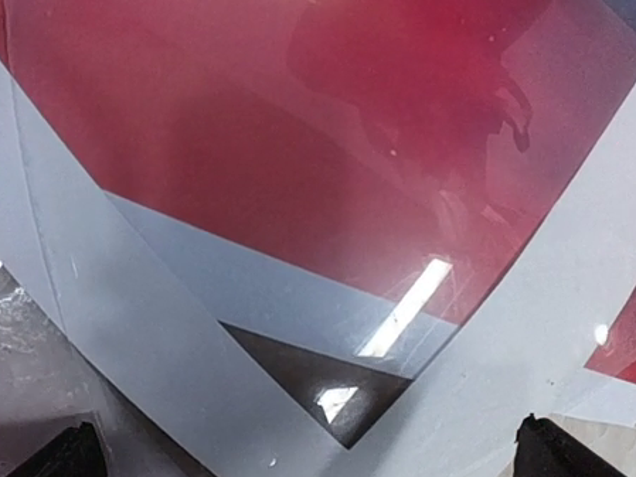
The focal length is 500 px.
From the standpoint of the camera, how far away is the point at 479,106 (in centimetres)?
12.9

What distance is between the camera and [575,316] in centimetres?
14.5

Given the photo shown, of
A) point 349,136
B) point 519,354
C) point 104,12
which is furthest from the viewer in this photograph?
point 519,354

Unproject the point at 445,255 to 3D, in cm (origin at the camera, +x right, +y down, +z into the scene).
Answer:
(3.2, 0.4, 12.5)

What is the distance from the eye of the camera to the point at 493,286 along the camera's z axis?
0.131 metres

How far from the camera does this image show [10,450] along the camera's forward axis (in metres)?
0.091

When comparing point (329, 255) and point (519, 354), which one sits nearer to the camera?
point (329, 255)

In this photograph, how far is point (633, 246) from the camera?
0.157 m

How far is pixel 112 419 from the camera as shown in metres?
0.100

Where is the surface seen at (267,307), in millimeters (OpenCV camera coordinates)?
(-11, 15, 108)

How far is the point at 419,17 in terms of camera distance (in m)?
0.122

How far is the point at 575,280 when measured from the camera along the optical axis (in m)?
0.144

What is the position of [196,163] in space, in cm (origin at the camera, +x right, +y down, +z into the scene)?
(-2.5, -1.6, 10.2)

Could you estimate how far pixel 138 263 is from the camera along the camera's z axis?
97mm

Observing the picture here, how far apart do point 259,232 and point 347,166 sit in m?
0.026

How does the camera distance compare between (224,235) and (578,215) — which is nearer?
(224,235)

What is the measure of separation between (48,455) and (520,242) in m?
0.127

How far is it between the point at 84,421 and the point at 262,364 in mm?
43

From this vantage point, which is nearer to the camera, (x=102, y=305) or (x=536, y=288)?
(x=102, y=305)

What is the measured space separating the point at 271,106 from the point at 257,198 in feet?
0.068

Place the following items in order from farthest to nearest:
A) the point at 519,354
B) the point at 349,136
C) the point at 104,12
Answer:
the point at 519,354 → the point at 349,136 → the point at 104,12

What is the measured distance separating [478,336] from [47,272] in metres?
0.107

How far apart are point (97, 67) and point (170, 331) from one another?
5.8cm
